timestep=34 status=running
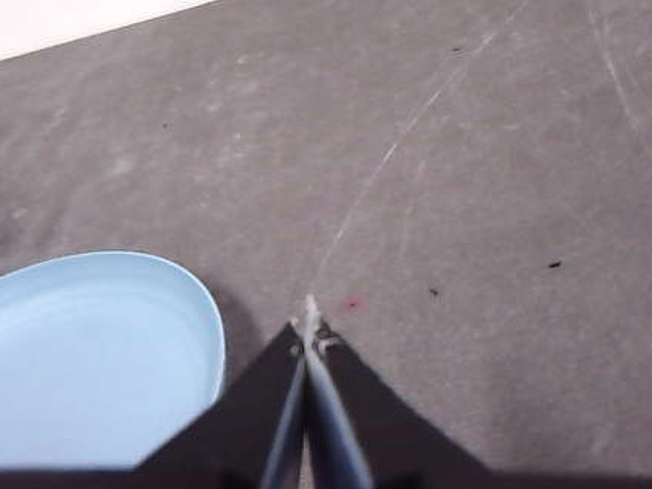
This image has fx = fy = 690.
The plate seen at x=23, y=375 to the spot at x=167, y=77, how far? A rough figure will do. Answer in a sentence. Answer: Measured in 3D, the distance from the plate seen at x=23, y=375 to the spot at x=167, y=77 is 13 inches.
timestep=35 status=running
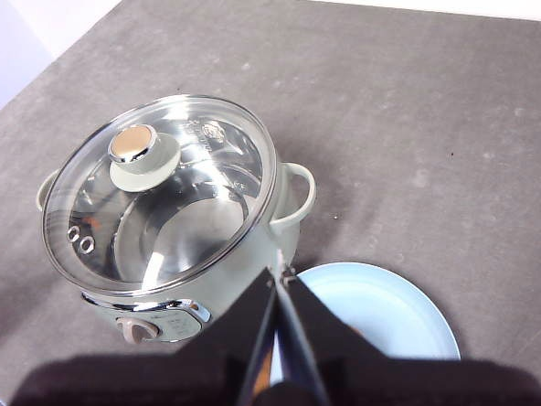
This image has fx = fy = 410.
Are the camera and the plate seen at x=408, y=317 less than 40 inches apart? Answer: yes
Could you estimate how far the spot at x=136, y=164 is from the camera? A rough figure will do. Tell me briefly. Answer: The spot at x=136, y=164 is at a depth of 14 inches.
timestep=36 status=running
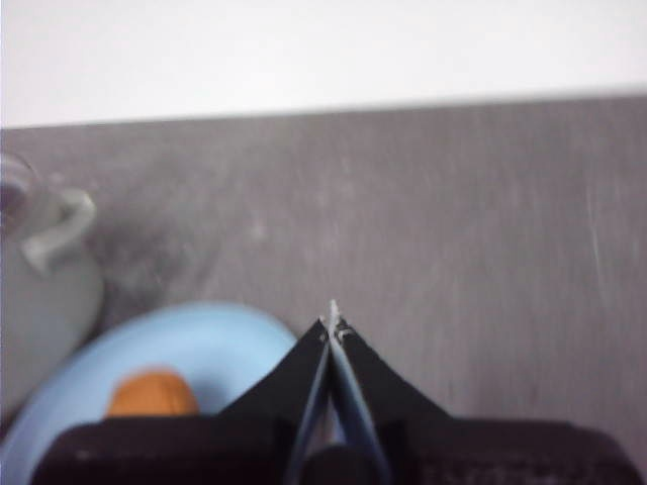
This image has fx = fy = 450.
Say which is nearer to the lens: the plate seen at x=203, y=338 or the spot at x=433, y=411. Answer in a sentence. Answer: Out of the plate seen at x=203, y=338 and the spot at x=433, y=411, closest to the camera is the spot at x=433, y=411.
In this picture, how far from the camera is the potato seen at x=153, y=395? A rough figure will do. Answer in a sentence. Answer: Seen from the camera, the potato seen at x=153, y=395 lies at a depth of 11 inches.
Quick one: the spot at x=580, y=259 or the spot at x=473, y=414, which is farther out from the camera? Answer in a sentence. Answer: Ranking the spot at x=473, y=414 and the spot at x=580, y=259 by depth, the farther comes out as the spot at x=580, y=259.
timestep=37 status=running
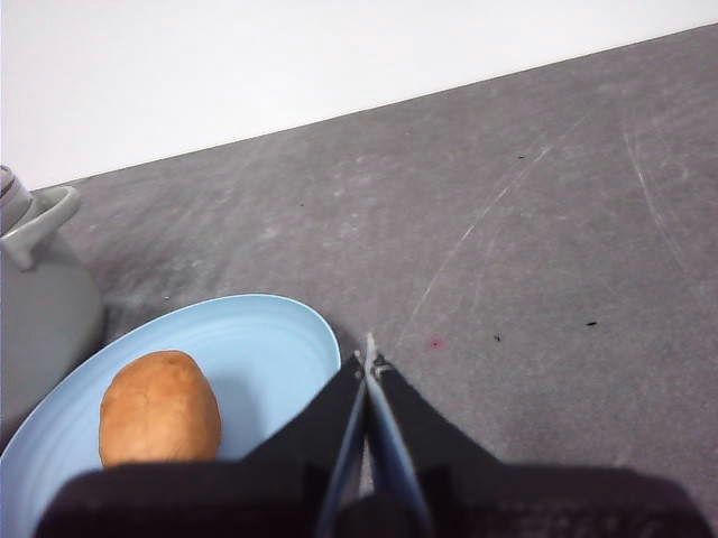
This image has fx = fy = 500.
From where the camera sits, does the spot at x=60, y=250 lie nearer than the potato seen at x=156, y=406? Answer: no
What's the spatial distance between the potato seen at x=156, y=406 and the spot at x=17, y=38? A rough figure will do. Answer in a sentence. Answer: Going straight from the potato seen at x=156, y=406 to the spot at x=17, y=38 covers 29 inches.
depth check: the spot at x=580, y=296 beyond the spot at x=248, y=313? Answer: no
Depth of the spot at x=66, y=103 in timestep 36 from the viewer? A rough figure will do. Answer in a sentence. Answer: In camera coordinates, the spot at x=66, y=103 in timestep 36 has a depth of 32 inches.
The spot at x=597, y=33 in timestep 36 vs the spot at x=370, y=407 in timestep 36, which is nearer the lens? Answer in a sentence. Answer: Looking at the spot at x=597, y=33 in timestep 36 and the spot at x=370, y=407 in timestep 36, what sits nearer the lens is the spot at x=370, y=407 in timestep 36.
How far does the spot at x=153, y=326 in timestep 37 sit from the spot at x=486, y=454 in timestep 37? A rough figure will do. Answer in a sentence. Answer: distance from the spot at x=486, y=454 in timestep 37 to the spot at x=153, y=326 in timestep 37 is roughly 13 inches
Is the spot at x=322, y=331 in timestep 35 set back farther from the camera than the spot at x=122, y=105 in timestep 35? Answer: no
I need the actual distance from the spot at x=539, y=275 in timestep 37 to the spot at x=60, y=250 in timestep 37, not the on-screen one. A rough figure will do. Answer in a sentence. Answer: The distance of the spot at x=539, y=275 in timestep 37 from the spot at x=60, y=250 in timestep 37 is about 13 inches.
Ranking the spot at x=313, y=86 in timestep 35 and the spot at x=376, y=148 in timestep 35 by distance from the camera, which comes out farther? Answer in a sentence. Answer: Between the spot at x=313, y=86 in timestep 35 and the spot at x=376, y=148 in timestep 35, the more distant from the lens is the spot at x=313, y=86 in timestep 35.
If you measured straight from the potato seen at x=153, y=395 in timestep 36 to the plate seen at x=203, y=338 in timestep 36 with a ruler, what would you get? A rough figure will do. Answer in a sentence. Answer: In the real scene, the potato seen at x=153, y=395 in timestep 36 and the plate seen at x=203, y=338 in timestep 36 are separated by 4 inches, point to point.
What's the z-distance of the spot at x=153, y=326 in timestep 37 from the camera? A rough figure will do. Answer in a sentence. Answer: Along the camera's viewing axis, the spot at x=153, y=326 in timestep 37 is 14 inches out.
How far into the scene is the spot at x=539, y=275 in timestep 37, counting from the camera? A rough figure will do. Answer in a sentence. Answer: Looking through the camera, the spot at x=539, y=275 in timestep 37 is about 13 inches away.
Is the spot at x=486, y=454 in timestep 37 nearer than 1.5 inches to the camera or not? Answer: no
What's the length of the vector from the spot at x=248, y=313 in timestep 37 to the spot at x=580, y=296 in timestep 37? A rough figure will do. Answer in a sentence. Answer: The segment joining the spot at x=248, y=313 in timestep 37 and the spot at x=580, y=296 in timestep 37 has a length of 9 inches.
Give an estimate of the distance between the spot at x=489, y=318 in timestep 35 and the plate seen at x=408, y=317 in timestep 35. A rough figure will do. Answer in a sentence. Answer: From the spot at x=489, y=318 in timestep 35 to the plate seen at x=408, y=317 in timestep 35 it is 3 inches.
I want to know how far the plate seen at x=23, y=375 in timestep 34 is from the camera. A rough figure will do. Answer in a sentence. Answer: The estimated depth of the plate seen at x=23, y=375 in timestep 34 from the camera is 13 inches.
